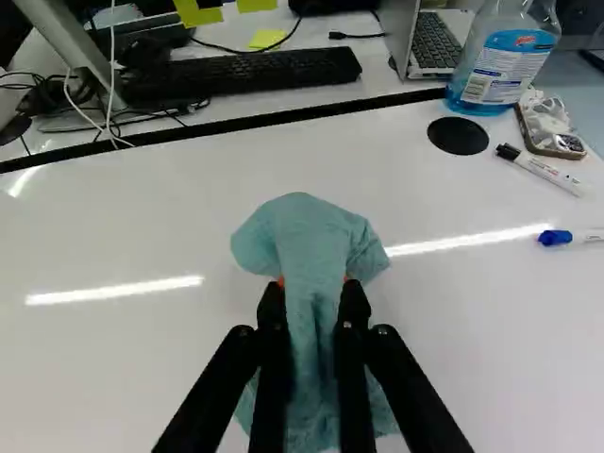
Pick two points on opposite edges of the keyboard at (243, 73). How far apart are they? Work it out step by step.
Actual span ≈ 43.1 cm
Opposite edges: (124, 85), (358, 63)
Apparent span = √((358 - 124)² + (85 - 63)²) = 235 px
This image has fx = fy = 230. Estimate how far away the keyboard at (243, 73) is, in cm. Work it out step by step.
Distance = focal length · actual span / apparent span = 230 · 43.1 / 235 = 42.2 cm
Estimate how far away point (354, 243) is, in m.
0.174
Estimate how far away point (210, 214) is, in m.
0.297
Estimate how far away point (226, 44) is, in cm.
52.6
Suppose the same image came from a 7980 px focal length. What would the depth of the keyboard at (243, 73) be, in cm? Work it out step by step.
Distance = focal length · actual span / apparent span = 7980 · 43.1 / 235 = 1463.6 cm
